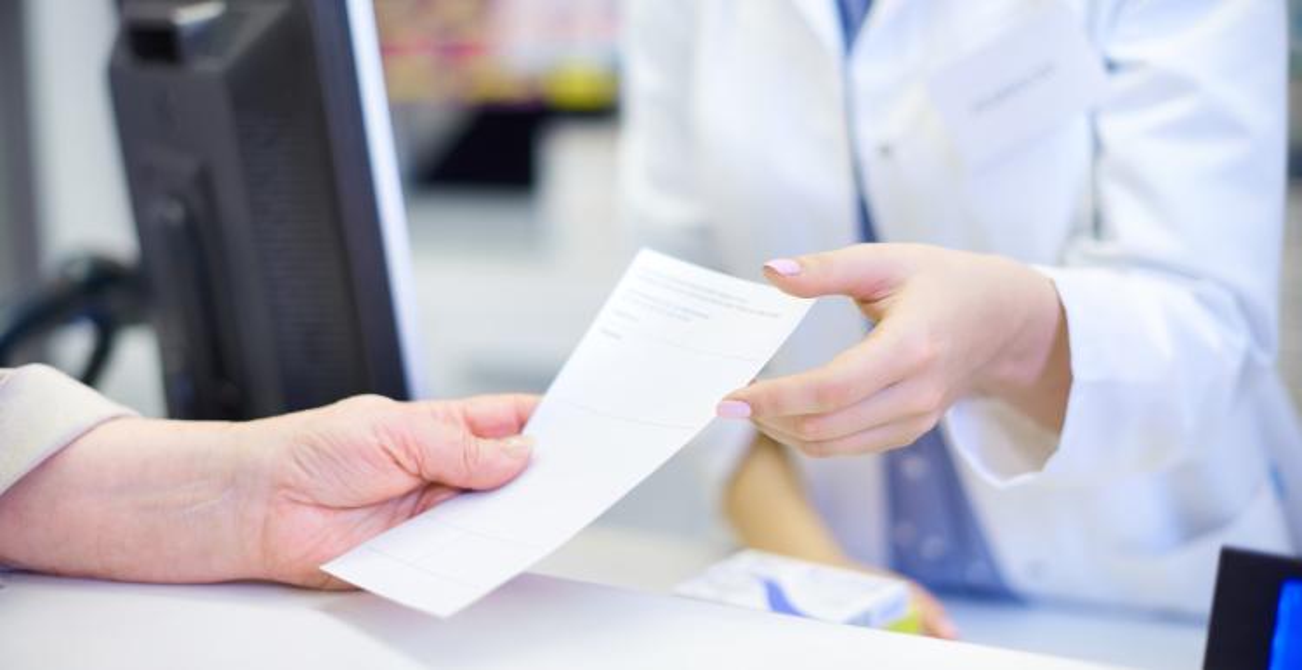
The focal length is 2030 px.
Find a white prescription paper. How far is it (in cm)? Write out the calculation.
Pixel: (591, 431)
Endpoints: (396, 601), (764, 285)
Apparent size = sqrt((764 - 396)^2 + (601 - 285)^2) = 485 px
True size: about 18.5 cm
Distance from the camera = focal length * true size / apparent size = 2030 * 18.5 / 485 = 77.4 cm
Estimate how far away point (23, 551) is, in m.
0.828
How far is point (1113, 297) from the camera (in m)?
0.912
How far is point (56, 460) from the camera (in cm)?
83.5
